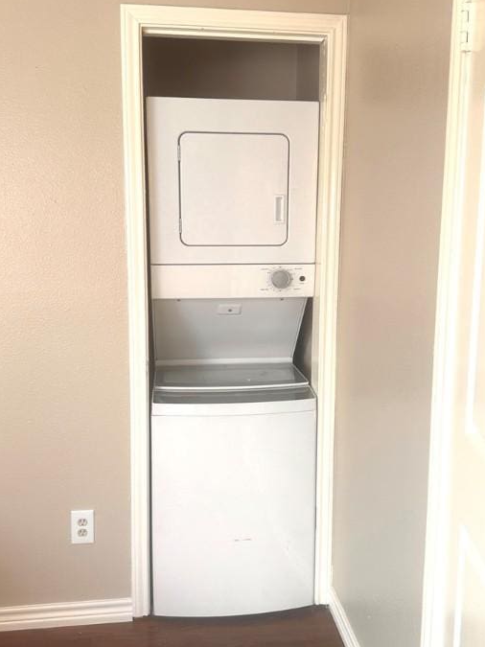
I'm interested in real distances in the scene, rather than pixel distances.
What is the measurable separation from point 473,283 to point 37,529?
67.7 inches

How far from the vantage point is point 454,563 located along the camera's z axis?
134cm

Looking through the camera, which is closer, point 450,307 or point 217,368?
point 450,307

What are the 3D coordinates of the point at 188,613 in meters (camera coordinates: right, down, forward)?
(-0.20, 1.06, 2.21)

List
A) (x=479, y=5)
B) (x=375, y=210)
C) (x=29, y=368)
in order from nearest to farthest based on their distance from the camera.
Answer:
(x=479, y=5)
(x=375, y=210)
(x=29, y=368)

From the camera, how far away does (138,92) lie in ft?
6.32

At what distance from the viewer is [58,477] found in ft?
6.99

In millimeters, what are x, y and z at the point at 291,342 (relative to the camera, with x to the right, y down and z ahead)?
(201, 78, 2430)

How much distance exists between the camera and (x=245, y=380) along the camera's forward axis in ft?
7.44

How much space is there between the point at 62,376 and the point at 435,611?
1.36m

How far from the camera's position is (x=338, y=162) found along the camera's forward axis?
204 centimetres

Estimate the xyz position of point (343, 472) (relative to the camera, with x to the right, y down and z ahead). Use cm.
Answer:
(36, 52, 212)

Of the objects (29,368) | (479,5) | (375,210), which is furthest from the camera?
(29,368)

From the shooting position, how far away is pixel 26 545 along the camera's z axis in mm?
2147

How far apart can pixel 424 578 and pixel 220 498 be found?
0.88 m

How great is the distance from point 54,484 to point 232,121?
1.42 m

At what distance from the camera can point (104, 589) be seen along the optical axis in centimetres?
222

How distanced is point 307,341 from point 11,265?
45.1 inches

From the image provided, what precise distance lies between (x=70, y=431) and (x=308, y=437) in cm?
85

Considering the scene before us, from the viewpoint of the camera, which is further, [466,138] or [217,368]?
[217,368]

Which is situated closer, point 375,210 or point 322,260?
point 375,210

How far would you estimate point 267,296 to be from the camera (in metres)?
2.16

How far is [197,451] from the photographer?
2.13 m
